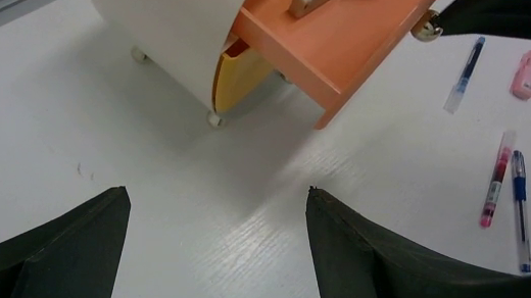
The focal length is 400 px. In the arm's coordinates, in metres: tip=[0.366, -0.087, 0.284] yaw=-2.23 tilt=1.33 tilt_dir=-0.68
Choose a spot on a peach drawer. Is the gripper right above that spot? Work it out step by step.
Peach drawer: pixel (328, 50)
Where the gripper would land: (205, 291)
Offset right in the image: about 0.089 m
Offset up in the image: about 0.150 m
Image right, in the arm's axes = (cos(yaw), sin(yaw)) = (cos(-2.23), sin(-2.23)) = (-0.612, -0.790)
Image up, in the arm's axes = (-sin(yaw), cos(yaw)) = (0.790, -0.612)
Move = offset right * image right + offset up * image up = 0.089 * (-0.612, -0.790) + 0.150 * (0.790, -0.612) = (0.064, -0.162) m
Goal = tip + move = (0.366, -0.087) + (0.064, -0.162) = (0.430, -0.249) m
Distance to move = sqrt(0.064^2 + (-0.162)^2) = 0.174 m
Lined up (within 0.02 m)? 0.174 >= 0.02, so no
